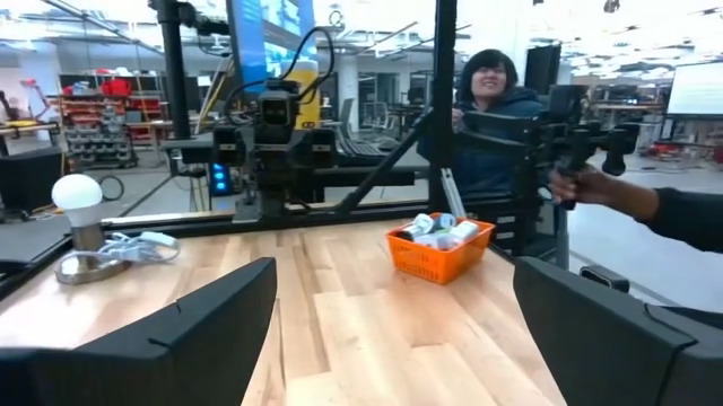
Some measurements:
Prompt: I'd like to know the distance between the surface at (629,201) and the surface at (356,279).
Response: Looks like 45.9 cm.

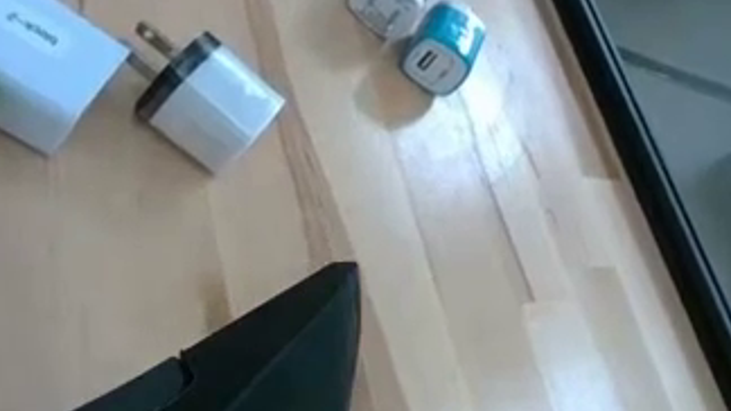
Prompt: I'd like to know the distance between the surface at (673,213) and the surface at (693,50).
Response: Looks like 299.3 cm.

